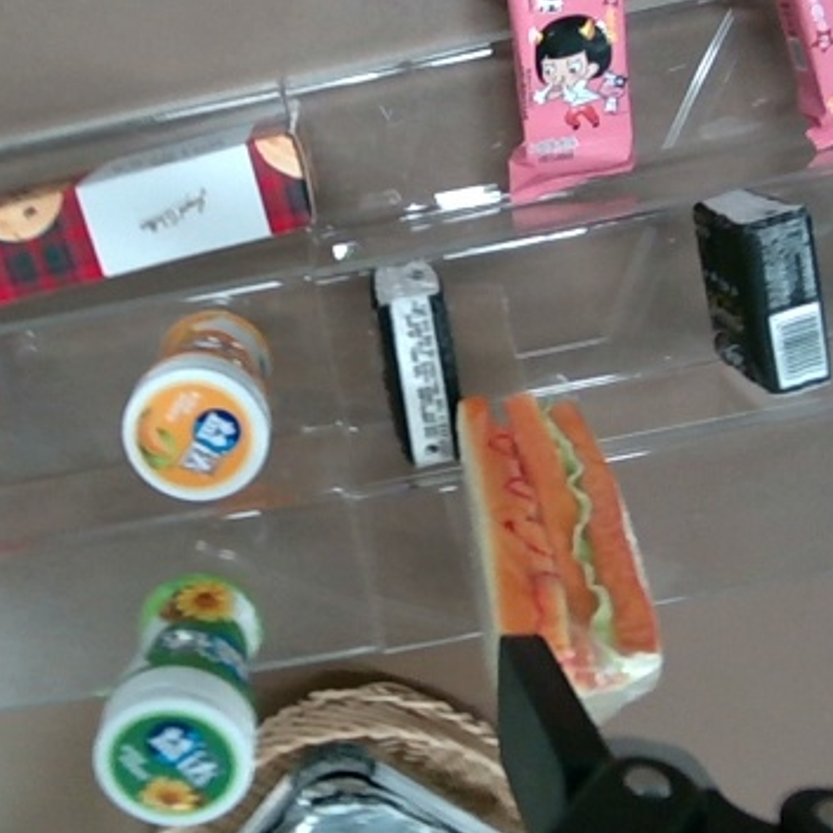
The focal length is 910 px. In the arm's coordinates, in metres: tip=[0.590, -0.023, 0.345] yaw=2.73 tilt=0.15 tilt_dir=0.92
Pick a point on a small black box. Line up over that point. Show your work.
Small black box: pixel (411, 364)
Spot straight below the gripper: (308, 260)
Offset right in the image: about 0.045 m
Offset up in the image: about -0.018 m
Image right, in the arm's axes = (cos(yaw), sin(yaw)) = (cos(2.73), sin(2.73)) = (-0.916, 0.400)
Image up, in the arm's axes = (-sin(yaw), cos(yaw)) = (-0.400, -0.916)
Move = offset right * image right + offset up * image up = 0.045 * (-0.916, 0.400) + (-0.018) * (-0.400, -0.916) = (-0.034, 0.034) m
New position = tip + move = (0.590, -0.023) + (-0.034, 0.034) = (0.556, 0.011) m
Distance to move = sqrt((-0.034)^2 + 0.034^2) = 0.048 m
Lined up before moving (within 0.02 m)? 0.048 >= 0.02, so no
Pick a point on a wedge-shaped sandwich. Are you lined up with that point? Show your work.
Wedge-shaped sandwich: pixel (558, 558)
Spot straight below the gripper: (308, 260)
Offset right in the image: about 0.087 m
Offset up in the image: about -0.060 m
Image right, in the arm's axes = (cos(yaw), sin(yaw)) = (cos(2.73), sin(2.73)) = (-0.916, 0.400)
Image up, in the arm's axes = (-sin(yaw), cos(yaw)) = (-0.400, -0.916)
Move = offset right * image right + offset up * image up = 0.087 * (-0.916, 0.400) + (-0.060) * (-0.400, -0.916) = (-0.056, 0.090) m
New position = tip + move = (0.590, -0.023) + (-0.056, 0.090) = (0.534, 0.067) m
Distance to move = sqrt((-0.056)^2 + 0.090^2) = 0.106 m
Lined up (within 0.02 m)? 0.106 >= 0.02, so no
